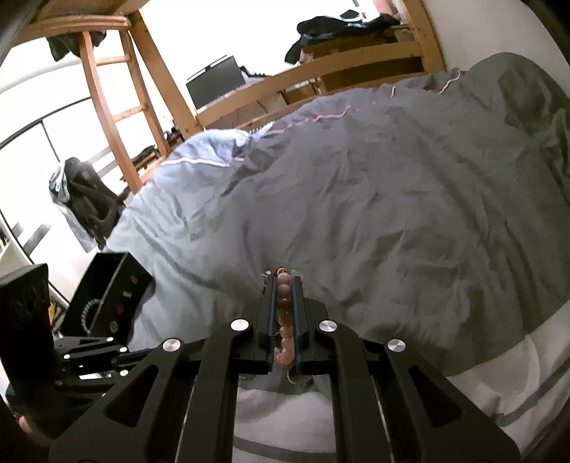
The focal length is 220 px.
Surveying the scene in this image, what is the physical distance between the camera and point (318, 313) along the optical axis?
3.49 inches

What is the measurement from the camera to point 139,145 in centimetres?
205.4

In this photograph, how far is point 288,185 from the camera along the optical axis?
0.309 m

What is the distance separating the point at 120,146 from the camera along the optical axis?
22.37 inches

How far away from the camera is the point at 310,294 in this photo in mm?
173

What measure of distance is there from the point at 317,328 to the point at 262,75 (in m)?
2.107

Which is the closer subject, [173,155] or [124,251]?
[124,251]

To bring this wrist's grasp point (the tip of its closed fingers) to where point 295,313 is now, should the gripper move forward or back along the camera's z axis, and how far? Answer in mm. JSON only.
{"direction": "back", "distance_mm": 41}

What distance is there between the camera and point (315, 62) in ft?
2.126

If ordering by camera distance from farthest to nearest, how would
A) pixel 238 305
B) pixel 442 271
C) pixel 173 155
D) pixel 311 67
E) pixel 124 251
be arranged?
pixel 311 67, pixel 173 155, pixel 124 251, pixel 238 305, pixel 442 271

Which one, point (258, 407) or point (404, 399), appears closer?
point (404, 399)

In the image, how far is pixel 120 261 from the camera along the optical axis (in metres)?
0.280

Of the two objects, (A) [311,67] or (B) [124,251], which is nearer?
(B) [124,251]

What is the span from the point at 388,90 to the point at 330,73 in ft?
1.166

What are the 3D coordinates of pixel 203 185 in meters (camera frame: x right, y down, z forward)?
(-0.190, -0.103, 0.477)

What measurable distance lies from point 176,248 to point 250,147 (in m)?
0.350

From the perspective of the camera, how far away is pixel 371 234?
0.621 ft

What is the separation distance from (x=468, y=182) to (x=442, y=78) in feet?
1.645

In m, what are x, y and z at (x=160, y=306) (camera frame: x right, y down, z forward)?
(-0.158, 0.096, 0.234)

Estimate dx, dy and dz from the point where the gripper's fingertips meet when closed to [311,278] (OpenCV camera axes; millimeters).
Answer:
(21, 4, 55)

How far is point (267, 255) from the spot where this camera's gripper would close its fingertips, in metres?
0.090

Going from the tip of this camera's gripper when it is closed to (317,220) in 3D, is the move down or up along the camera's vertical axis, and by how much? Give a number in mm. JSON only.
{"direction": "up", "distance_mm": 47}

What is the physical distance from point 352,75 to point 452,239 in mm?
873

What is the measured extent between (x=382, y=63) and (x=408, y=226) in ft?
2.913

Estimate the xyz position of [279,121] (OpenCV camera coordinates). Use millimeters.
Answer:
(-17, -282, 524)

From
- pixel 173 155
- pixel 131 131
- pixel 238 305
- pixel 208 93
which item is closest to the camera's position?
pixel 238 305

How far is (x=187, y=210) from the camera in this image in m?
0.404
